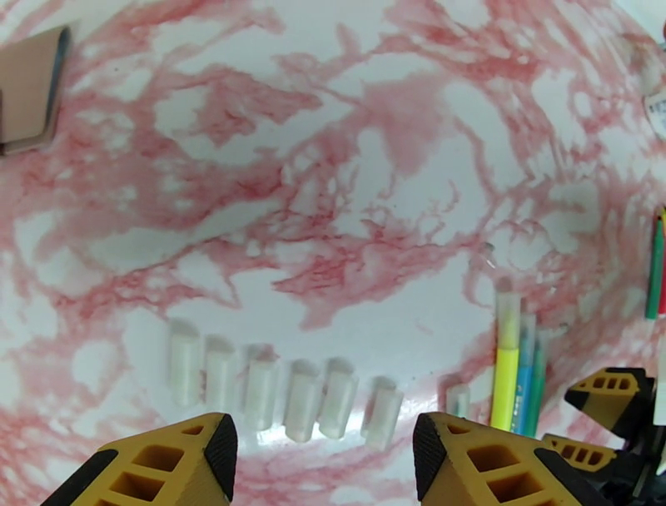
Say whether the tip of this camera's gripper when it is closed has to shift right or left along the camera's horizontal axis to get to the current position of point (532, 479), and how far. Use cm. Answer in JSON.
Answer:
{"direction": "right", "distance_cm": 4.1}

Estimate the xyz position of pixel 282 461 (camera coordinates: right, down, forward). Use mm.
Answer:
(-25, 120, 180)

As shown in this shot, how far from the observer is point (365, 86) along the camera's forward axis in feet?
0.590

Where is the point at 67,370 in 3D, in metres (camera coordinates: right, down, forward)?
(-0.149, 0.065, 0.152)

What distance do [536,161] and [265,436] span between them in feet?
0.816

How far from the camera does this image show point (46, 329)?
0.148 meters

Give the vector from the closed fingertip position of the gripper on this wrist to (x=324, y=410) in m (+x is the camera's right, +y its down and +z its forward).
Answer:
(-0.003, 0.037, 0.094)

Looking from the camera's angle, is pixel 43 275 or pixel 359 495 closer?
pixel 43 275

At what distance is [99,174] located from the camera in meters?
0.153

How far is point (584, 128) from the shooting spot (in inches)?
8.68

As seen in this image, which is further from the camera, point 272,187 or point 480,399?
point 480,399

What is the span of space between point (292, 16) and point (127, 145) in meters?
0.118

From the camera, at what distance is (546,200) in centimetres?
21.0

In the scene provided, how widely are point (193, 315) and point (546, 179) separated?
24.3cm

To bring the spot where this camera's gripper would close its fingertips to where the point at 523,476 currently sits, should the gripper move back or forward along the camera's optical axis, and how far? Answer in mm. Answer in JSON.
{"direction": "back", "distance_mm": 35}

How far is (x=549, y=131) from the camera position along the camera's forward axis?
0.689ft

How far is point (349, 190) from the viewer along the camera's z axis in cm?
18.1

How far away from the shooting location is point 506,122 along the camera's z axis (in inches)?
7.90

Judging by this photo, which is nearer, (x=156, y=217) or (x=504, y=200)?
(x=156, y=217)

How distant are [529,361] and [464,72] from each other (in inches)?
7.69

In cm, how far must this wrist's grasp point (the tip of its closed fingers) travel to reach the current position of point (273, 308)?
9.3

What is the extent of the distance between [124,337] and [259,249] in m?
0.088

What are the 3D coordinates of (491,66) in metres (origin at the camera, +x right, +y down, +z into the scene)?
(0.115, -0.132, 0.197)

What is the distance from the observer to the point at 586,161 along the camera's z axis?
0.221 m

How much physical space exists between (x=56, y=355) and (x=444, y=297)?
0.231m
